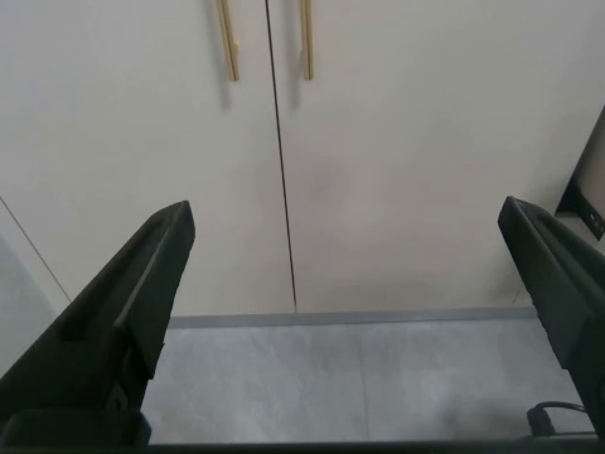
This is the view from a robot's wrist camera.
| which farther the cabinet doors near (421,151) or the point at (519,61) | cabinet doors near (421,151) |
